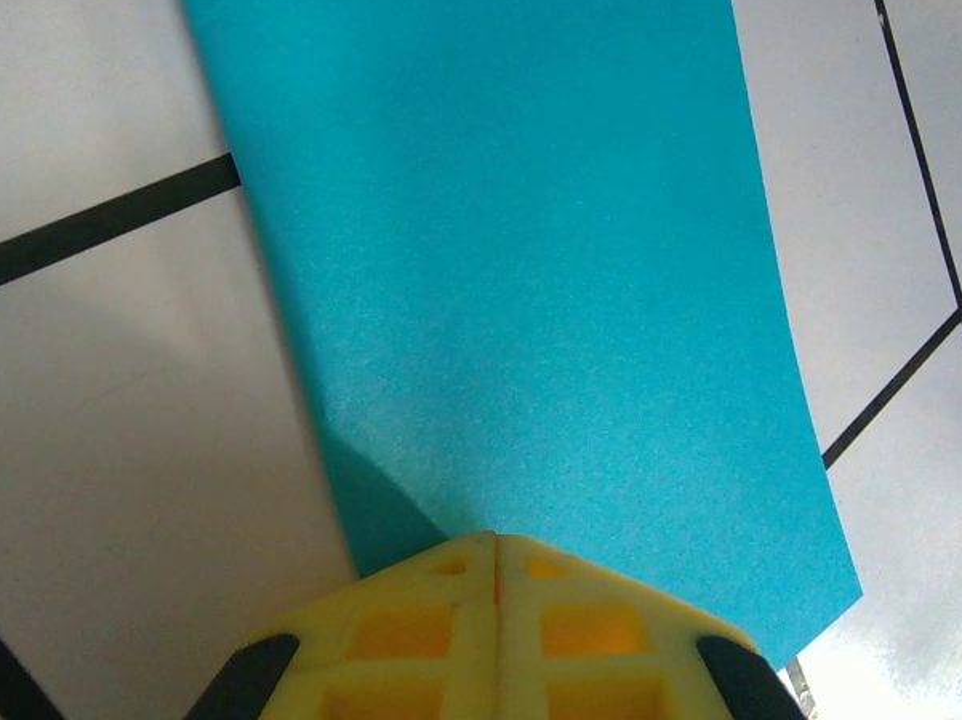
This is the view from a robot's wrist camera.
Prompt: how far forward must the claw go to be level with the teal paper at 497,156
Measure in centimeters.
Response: 2.9

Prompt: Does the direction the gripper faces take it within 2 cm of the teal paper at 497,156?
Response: nope

